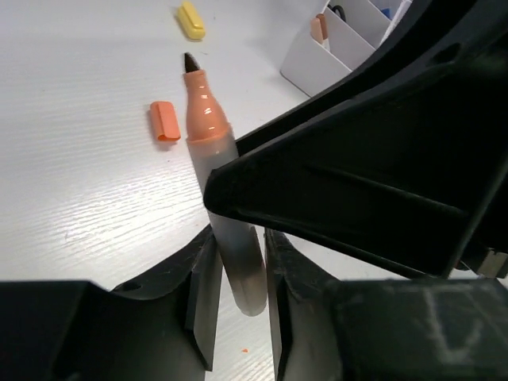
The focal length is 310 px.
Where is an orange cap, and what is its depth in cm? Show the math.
Location: (164, 121)
Edge pixels: (153, 124), (176, 118)
Apparent span = √((176 - 153)² + (124 - 118)²) = 24 px
Physical span ≈ 2.2 cm
Depth = focal length · physical span / apparent span = 310 · 2.2 / 24 = 28.4 cm
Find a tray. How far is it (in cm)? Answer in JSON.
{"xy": [305, 59], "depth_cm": 40.9}
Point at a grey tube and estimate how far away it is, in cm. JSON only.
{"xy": [208, 127], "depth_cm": 9.9}
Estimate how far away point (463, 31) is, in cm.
8.0
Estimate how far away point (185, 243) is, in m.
0.268
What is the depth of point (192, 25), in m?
0.364
